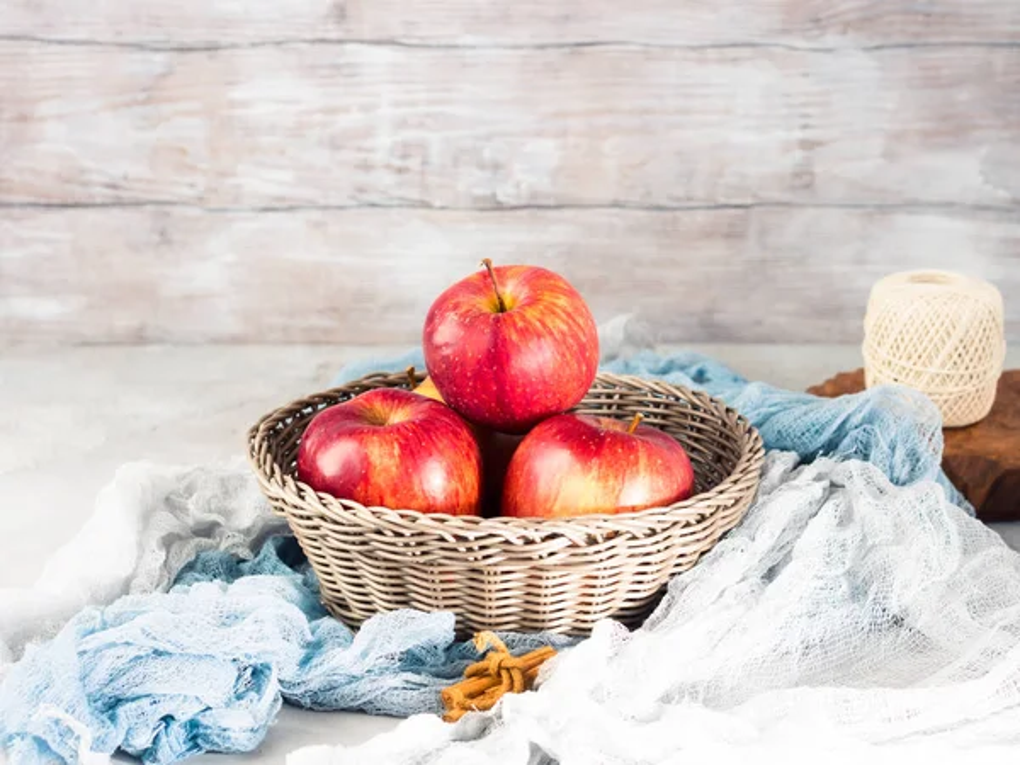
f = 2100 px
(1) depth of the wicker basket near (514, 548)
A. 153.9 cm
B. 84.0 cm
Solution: B
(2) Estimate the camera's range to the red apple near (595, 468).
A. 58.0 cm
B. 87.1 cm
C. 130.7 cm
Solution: B
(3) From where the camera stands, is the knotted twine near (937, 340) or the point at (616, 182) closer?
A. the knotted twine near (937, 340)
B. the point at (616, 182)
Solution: A
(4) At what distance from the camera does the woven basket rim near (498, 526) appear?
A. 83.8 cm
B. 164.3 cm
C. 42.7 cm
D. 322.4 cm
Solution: A
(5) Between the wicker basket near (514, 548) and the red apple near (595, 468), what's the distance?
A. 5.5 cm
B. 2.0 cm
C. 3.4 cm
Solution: A
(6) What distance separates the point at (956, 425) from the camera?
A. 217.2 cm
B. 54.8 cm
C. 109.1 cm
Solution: C
